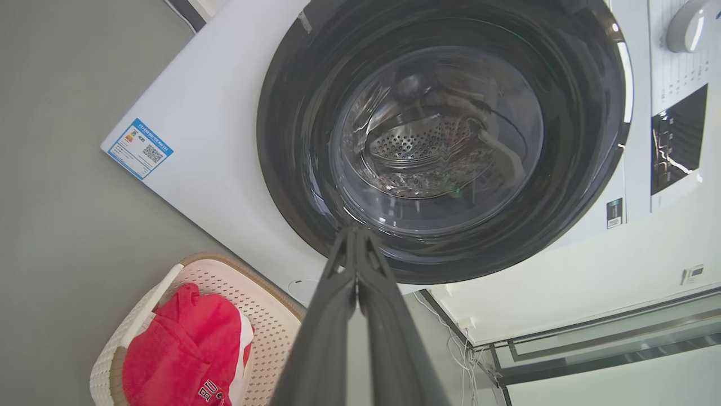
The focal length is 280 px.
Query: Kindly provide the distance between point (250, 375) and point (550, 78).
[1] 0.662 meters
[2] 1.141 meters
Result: [1] 0.662 meters
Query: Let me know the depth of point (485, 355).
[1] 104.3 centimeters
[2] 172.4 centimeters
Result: [2] 172.4 centimeters
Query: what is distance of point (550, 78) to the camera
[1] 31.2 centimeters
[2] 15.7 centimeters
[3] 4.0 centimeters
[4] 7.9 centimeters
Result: [1] 31.2 centimeters
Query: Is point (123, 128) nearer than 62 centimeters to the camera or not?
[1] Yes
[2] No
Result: [1] Yes
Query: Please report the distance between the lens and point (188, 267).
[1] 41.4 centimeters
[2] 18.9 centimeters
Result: [1] 41.4 centimeters
